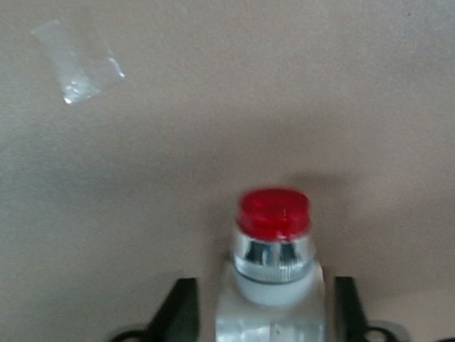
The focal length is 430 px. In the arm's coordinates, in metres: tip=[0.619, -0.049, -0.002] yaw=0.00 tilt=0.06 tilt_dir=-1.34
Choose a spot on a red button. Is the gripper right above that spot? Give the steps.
Red button: pixel (271, 288)
Where the gripper would land: (266, 300)
Gap right in the image ≈ 0.003 m
Gap up in the image ≈ 0.016 m
Image right, in the arm's axes = (cos(yaw), sin(yaw)) = (cos(0.00), sin(0.00)) = (1.000, 0.000)
Image up, in the arm's axes = (-sin(yaw), cos(yaw)) = (0.000, 1.000)
Move = gap right × image right + gap up × image up = 0.003 × (1.000, 0.000) + 0.016 × (0.000, 1.000) = (0.003, 0.016) m
Goal = tip + move = (0.619, -0.049) + (0.003, 0.016) = (0.622, -0.033) m
Distance to move = √(0.003² + 0.016²) = 0.016 m
Lined up (within 0.02 m)? 0.016 < 0.02, so yes
